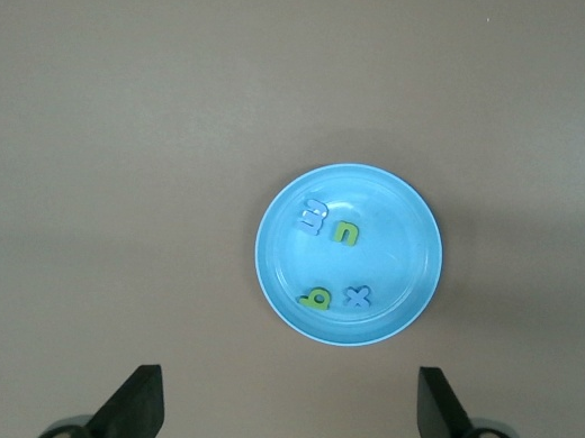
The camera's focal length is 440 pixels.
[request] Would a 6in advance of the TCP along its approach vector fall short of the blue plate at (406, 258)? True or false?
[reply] True
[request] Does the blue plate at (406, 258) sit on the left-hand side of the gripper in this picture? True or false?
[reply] False
